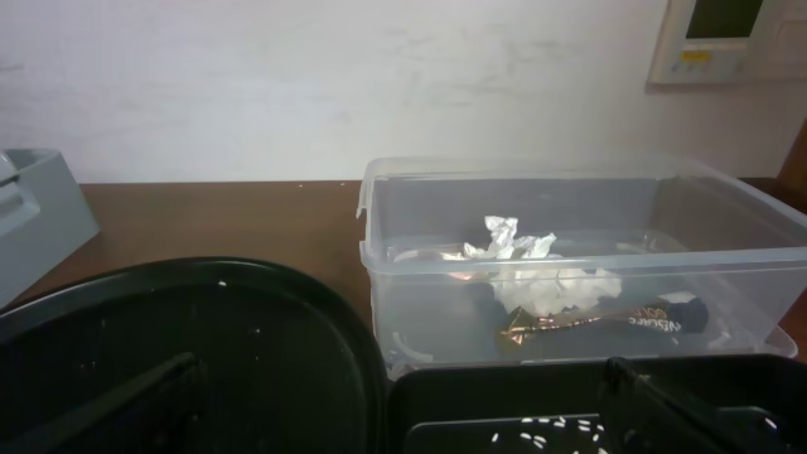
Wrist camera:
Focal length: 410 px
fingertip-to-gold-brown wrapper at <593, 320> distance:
23.7 centimeters
